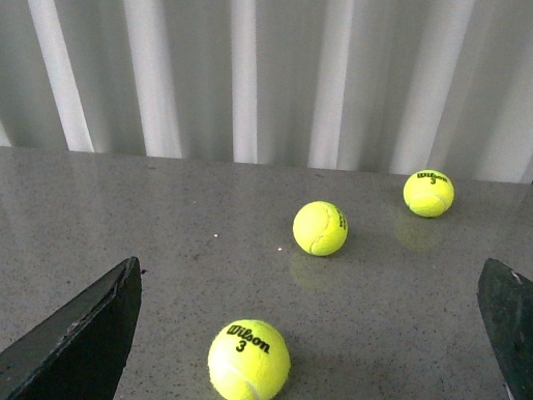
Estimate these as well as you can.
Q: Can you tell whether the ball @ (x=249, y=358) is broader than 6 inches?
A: no
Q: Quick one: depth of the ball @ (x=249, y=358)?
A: Estimated at 12.8 inches.
